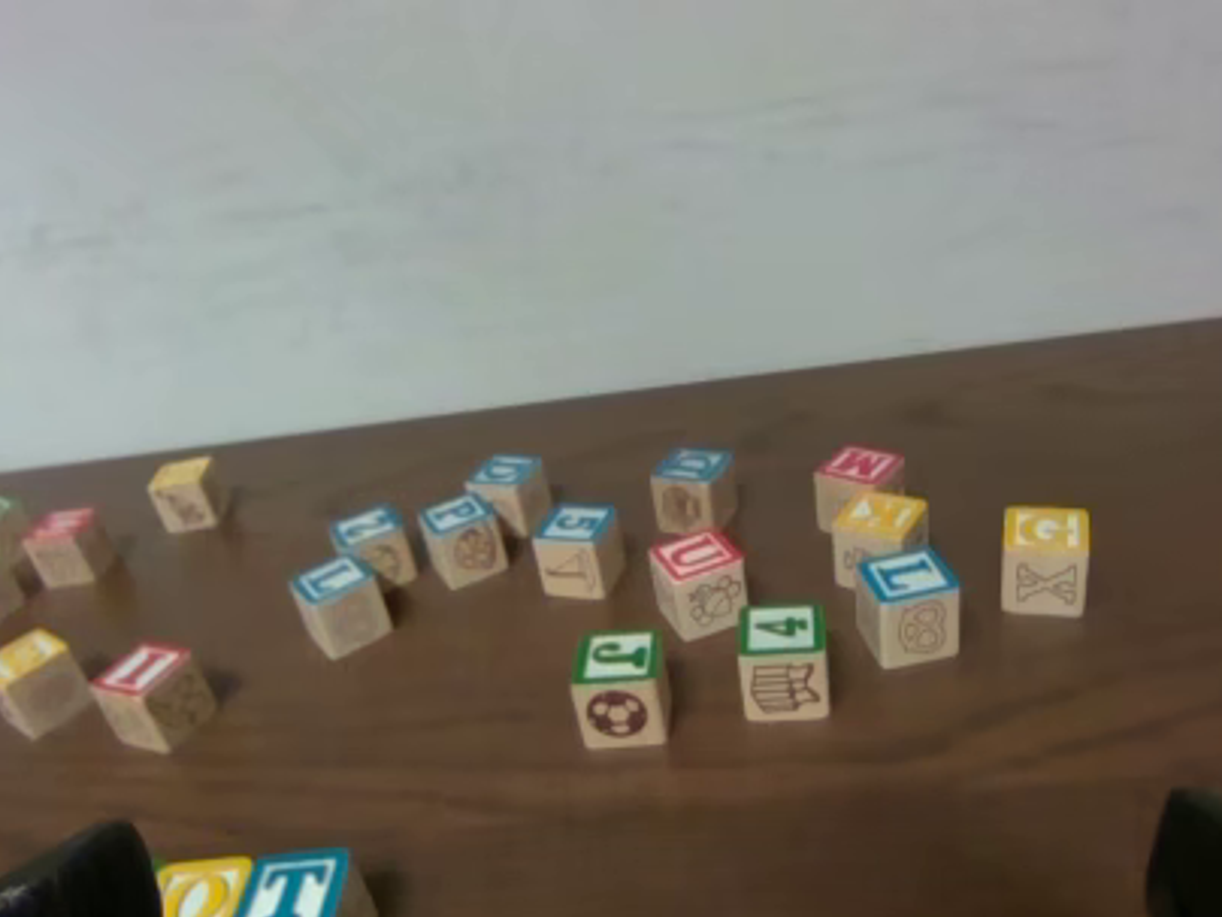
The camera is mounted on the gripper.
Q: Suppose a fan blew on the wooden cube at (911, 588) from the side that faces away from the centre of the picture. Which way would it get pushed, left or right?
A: Left
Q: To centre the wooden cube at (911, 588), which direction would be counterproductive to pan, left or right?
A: Left
